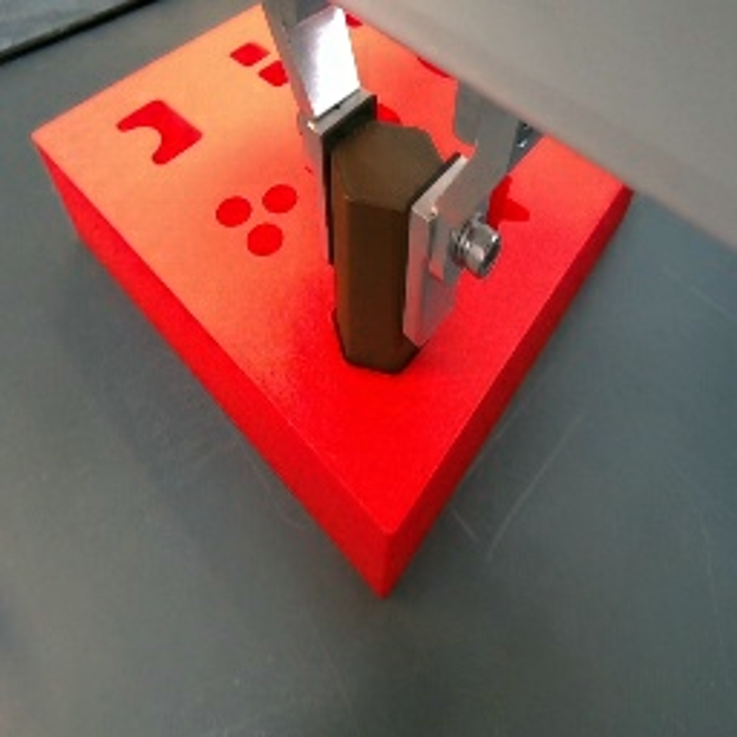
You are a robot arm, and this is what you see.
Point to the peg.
(369, 266)
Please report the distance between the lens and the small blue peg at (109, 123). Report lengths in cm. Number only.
No small blue peg in view.
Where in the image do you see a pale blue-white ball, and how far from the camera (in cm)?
Not in this picture.
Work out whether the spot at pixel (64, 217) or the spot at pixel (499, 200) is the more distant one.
spot at pixel (64, 217)
